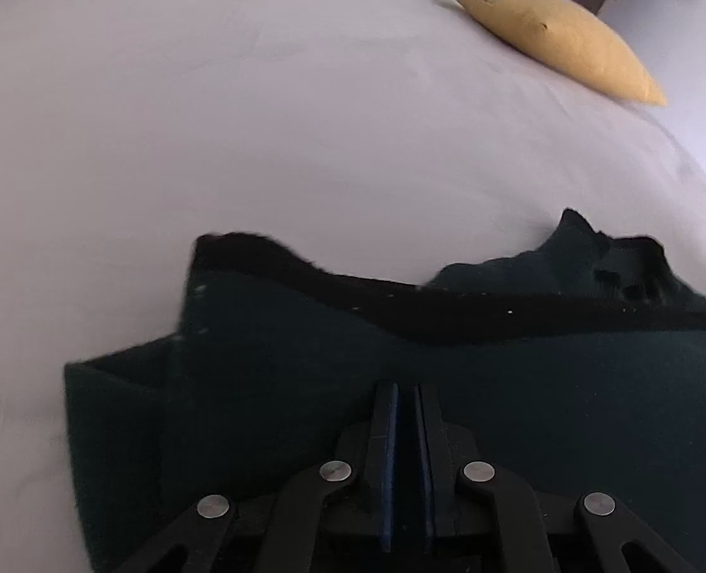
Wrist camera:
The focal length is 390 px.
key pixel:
not in this picture
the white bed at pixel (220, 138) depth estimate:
19.3cm
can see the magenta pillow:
no
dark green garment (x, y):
(535, 385)
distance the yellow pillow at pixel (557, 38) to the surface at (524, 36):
6.0cm
